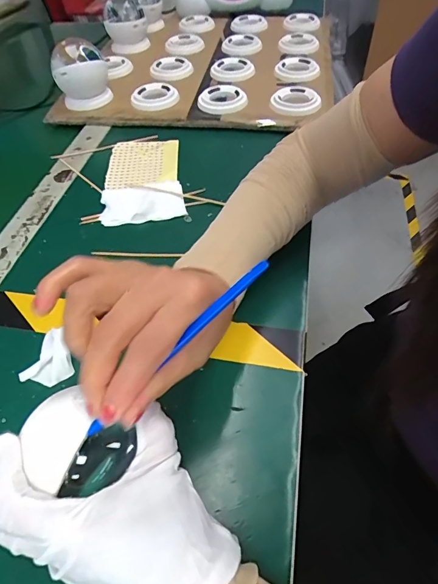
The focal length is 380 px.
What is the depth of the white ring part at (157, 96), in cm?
59.3
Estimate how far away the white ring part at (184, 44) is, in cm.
74.0
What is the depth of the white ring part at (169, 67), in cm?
65.3
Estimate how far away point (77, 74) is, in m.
0.546
